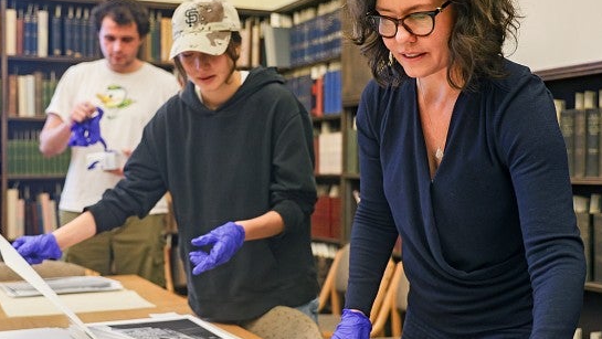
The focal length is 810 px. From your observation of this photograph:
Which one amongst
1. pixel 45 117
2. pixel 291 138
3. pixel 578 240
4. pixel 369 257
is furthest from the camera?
pixel 45 117

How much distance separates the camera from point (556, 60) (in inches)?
132

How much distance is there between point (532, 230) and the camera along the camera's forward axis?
118cm

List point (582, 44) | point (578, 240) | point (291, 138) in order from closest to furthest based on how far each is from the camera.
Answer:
point (578, 240) → point (291, 138) → point (582, 44)

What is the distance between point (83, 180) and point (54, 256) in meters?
1.44

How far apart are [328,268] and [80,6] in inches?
88.9

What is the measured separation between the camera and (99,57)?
489 centimetres

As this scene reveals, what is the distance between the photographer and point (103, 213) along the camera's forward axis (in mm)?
1993

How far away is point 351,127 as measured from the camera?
4.58m

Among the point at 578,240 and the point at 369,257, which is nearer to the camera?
the point at 578,240

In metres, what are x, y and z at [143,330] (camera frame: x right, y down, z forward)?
(-0.33, 0.34, 1.69)

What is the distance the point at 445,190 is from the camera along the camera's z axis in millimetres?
1346

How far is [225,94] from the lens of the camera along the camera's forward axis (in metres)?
2.01

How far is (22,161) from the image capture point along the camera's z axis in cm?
471

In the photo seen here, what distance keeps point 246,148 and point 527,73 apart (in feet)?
2.73

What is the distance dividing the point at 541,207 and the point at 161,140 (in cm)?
115

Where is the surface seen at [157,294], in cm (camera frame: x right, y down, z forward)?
(-42, 37, 234)

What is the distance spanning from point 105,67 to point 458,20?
2313 mm

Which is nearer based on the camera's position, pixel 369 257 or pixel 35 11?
pixel 369 257

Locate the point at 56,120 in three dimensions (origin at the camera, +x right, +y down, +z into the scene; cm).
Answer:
(-104, -21, 339)

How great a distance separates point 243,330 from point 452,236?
2.12 ft

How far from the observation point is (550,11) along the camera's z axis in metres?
3.38

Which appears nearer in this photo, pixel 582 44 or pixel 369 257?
pixel 369 257
